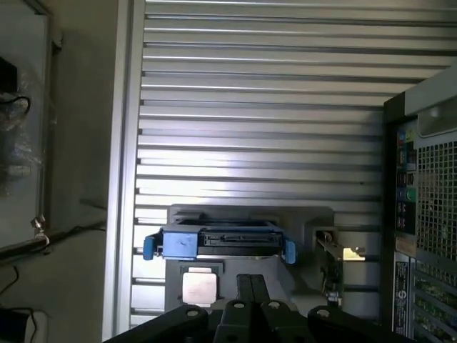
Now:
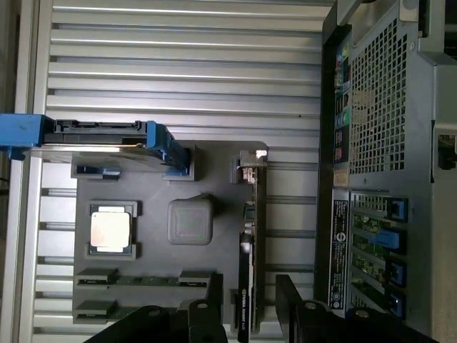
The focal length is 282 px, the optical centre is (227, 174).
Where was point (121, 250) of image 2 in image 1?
[208, 305]
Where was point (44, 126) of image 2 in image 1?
[198, 241]
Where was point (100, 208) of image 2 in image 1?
[190, 268]
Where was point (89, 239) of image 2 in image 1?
[181, 296]
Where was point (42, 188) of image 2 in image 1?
[133, 247]
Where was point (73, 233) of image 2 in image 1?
[163, 287]
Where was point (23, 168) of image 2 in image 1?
[116, 229]
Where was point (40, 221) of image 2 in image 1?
[132, 277]
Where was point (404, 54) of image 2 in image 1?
out of view
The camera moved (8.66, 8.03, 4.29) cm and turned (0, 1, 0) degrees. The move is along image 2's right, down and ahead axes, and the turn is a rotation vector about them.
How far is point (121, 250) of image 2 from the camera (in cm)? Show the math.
Same point in image 1: (208, 305)
Lens distortion: small
Without the rotation = (208, 305) rotated by (0, -1, 0) degrees = (203, 305)
Shift in x = 203 - 121 = 82 px
Pixels from centre = 203 - 227 = -24 px
Depth = (focal length * move right - pixels from centre * move ahead) / shift = (282 * 8.66 - (-24) * 4.29) / 82 = (2442.12 - (-102.96)) / 82 = 2545.08 / 82 = 31.0 cm
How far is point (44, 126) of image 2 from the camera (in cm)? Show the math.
Same point in image 1: (198, 241)
Lens distortion: small
Without the rotation = (198, 241) rotated by (0, -1, 0) degrees = (193, 241)
Shift in x = 193 - 44 = 149 px
Pixels from centre = 193 - 227 = -34 px
Depth = (focal length * move right - pixels from centre * move ahead) / shift = (282 * 8.66 - (-34) * 4.29) / 149 = (2442.12 - (-145.86)) / 149 = 2587.98 / 149 = 17.4 cm
